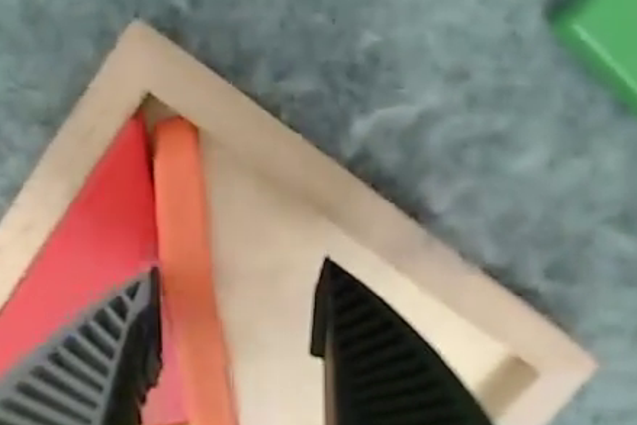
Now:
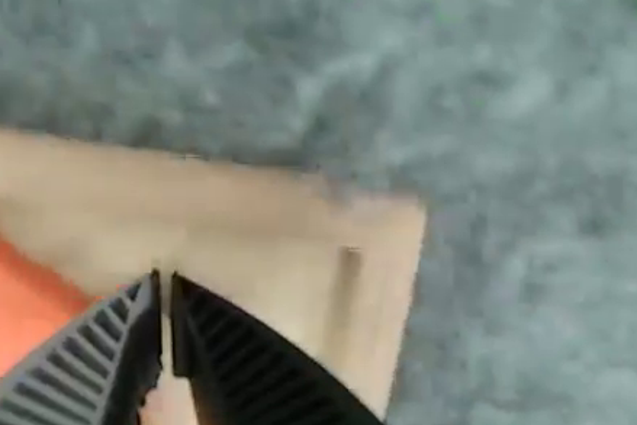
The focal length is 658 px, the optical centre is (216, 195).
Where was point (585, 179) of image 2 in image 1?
[558, 235]
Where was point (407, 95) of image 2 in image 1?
[436, 142]
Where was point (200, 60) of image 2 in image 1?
[275, 82]
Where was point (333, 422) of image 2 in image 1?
on the gripper
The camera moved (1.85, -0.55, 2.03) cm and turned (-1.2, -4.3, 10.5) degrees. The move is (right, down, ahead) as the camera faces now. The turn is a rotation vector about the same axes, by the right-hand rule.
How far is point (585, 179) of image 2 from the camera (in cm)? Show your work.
Match in image 1: (558, 235)
Lens distortion: small
With the camera's turn undone = (558, 235) rotated by (1.2, 4.3, -10.5) degrees = (624, 152)
Parallax in x = 624 - 585 = 39 px
Pixels from centre = 624 - 216 = 408 px
Depth = (focal length × move right - pixels from centre × move ahead) / parallax = (658 × 1.85 - 408 × 2.03) / 39 = (1217.3 - 828.24) / 39 = 389.06 / 39 = 10.0 cm
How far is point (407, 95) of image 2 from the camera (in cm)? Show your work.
Match in image 1: (436, 142)
Lens distortion: small
With the camera's turn undone = (436, 142) rotated by (1.2, 4.3, -10.5) degrees = (478, 81)
Parallax in x = 478 - 407 = 71 px
Pixels from centre = 478 - 216 = 262 px
Depth = (focal length × move right - pixels from centre × move ahead) / parallax = (658 × 1.85 - 262 × 2.03) / 71 = (1217.3 - 531.86) / 71 = 685.44 / 71 = 9.7 cm
